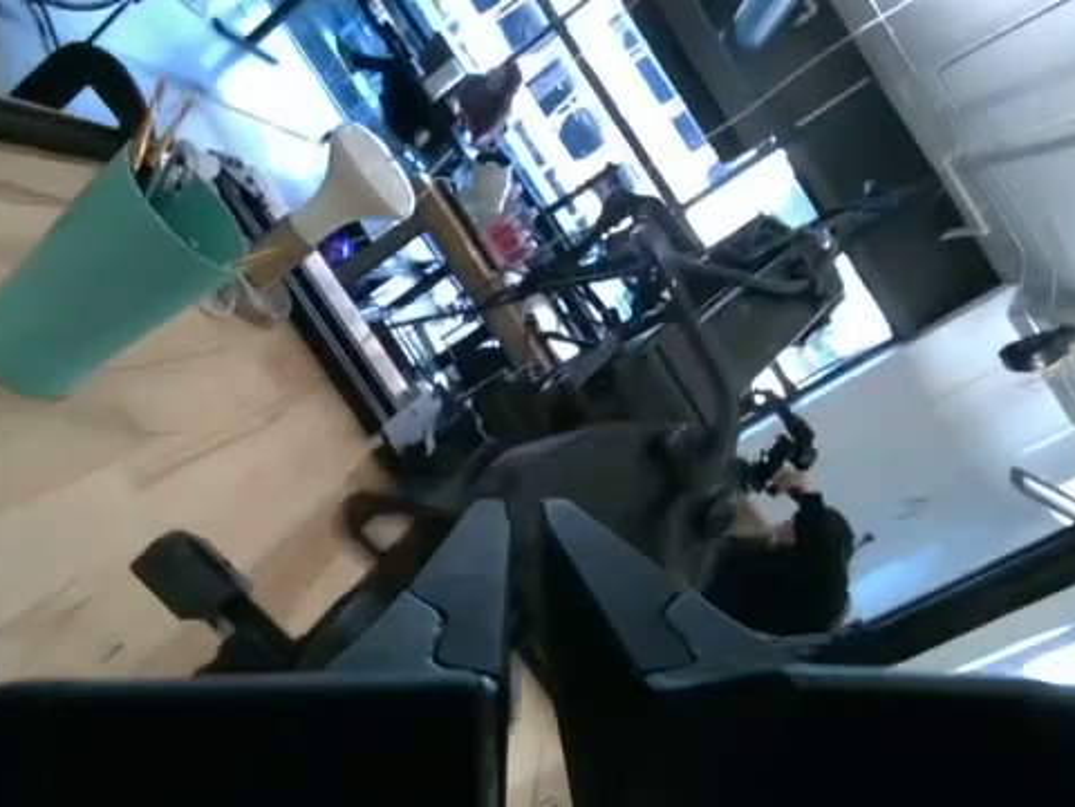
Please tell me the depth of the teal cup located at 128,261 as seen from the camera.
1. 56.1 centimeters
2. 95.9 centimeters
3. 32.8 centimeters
3. 32.8 centimeters
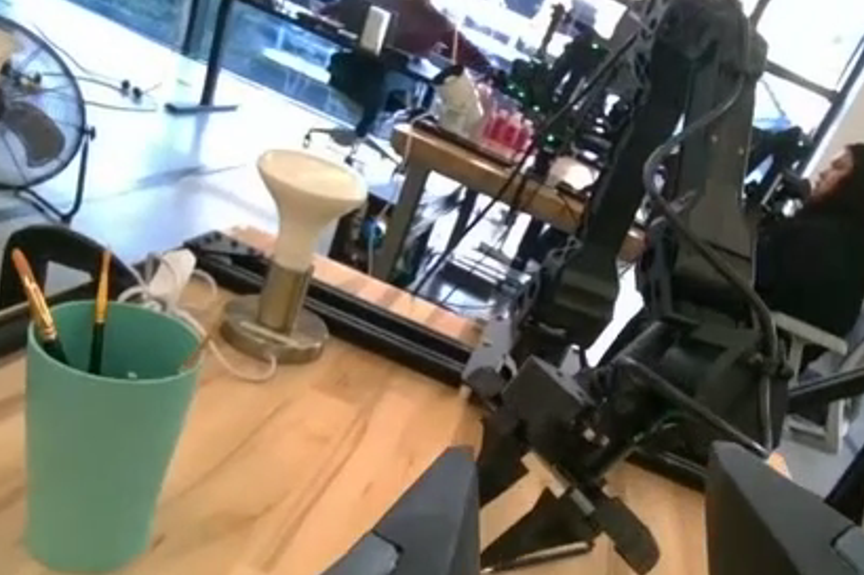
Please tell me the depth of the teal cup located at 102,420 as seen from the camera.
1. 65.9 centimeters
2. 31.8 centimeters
2. 31.8 centimeters
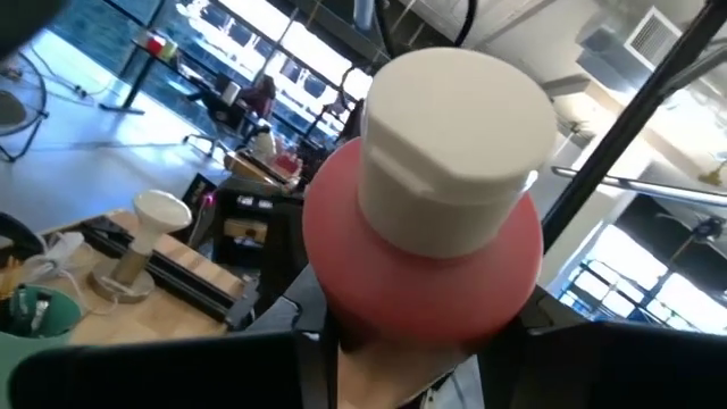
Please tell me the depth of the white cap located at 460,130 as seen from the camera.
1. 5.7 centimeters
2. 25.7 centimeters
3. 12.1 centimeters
1. 5.7 centimeters
